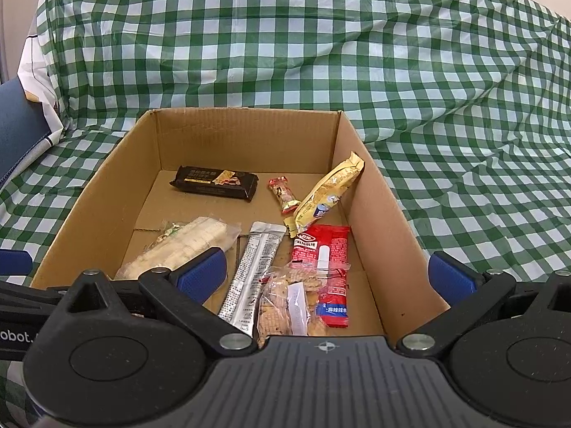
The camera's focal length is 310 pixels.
<question>To centre the green checked cloth seen at x=465, y=88 in view, should the wrist camera pan right or left?
A) right
B) left</question>
<answer>A) right</answer>
<question>If someone looks at this photo as it is, which side, right or left, should they search for the green checked cloth seen at x=465, y=88?
A) left
B) right</question>
<answer>B) right</answer>
